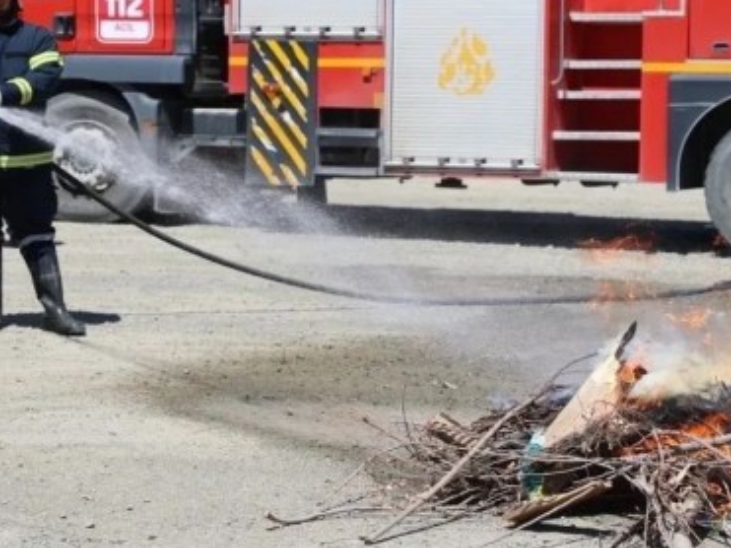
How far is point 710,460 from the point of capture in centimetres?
630

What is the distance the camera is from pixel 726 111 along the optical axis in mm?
14132

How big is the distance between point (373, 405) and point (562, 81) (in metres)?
6.83

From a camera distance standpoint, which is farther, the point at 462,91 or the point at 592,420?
the point at 462,91

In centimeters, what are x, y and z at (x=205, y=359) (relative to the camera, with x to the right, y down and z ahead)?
(-77, 41, 942)

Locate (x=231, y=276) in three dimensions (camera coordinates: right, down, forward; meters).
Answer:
(-0.87, 0.02, 12.60)

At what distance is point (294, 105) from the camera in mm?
15215

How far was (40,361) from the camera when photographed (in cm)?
927

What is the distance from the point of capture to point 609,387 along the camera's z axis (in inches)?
259

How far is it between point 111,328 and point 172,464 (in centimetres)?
322

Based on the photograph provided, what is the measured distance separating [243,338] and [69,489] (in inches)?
133

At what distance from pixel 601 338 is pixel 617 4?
526 cm

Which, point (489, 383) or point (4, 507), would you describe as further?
point (489, 383)

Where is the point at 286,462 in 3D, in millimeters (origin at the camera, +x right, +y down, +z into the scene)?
(-293, 699, 7248)

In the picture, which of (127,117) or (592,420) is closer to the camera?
(592,420)

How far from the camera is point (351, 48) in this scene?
15.1 m

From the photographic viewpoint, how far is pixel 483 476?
6567 mm

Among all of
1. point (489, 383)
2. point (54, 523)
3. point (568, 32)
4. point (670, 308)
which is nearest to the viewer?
point (54, 523)

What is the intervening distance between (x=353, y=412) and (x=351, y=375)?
34.7 inches

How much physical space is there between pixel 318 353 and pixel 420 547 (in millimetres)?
3613

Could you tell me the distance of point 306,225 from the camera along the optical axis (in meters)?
16.7

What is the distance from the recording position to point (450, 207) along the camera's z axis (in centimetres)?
1848

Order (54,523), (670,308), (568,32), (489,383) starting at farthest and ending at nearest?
(568,32) → (670,308) → (489,383) → (54,523)
